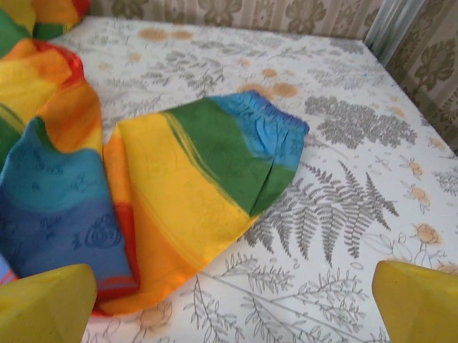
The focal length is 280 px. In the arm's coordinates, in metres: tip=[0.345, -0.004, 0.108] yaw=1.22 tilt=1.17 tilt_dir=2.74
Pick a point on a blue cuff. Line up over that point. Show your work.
Blue cuff: at (275, 125)
Where the gripper would land: (215, 338)
Gap right in the picture ~ 0.053 m
Gap up in the picture ~ 0.179 m
Picture right, in the arm's axes = (cos(yaw), sin(yaw)) = (cos(1.22), sin(1.22)) = (0.344, 0.939)
Picture up, in the arm's axes = (-sin(yaw), cos(yaw)) = (-0.939, 0.344)
Move = gap right * picture right + gap up * picture up = 0.053 * (0.344, 0.939) + 0.179 * (-0.939, 0.344) = (-0.150, 0.111) m
Target = tip + move = (0.345, -0.004) + (-0.150, 0.111) = (0.195, 0.107) m
Length of the move = sqrt((-0.150)**2 + 0.111**2) = 0.187 m
Lined up before moving (within 0.02 m)? 0.187 >= 0.02, so no
